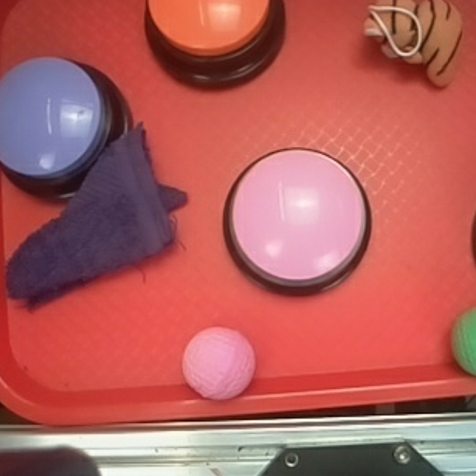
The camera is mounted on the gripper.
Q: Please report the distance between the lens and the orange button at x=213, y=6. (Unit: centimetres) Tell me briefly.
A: The z-distance from the camera to the orange button at x=213, y=6 is 28.3 centimetres.
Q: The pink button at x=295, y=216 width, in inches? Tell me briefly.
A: A gripper closing on the pink button at x=295, y=216 needs an opening of about 3.1 inches.
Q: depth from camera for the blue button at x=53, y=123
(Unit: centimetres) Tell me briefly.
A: The range from the camera to the blue button at x=53, y=123 is 28.7 centimetres.
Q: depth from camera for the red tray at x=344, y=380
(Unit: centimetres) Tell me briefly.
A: The distance from the camera to the red tray at x=344, y=380 is 30.5 centimetres.
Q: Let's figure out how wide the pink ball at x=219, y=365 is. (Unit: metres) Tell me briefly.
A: The real width of the pink ball at x=219, y=365 is roughly 0.041 metres.
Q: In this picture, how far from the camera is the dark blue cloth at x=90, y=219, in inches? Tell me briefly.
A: From the viewpoint of this photo, the dark blue cloth at x=90, y=219 is 11.7 inches away.
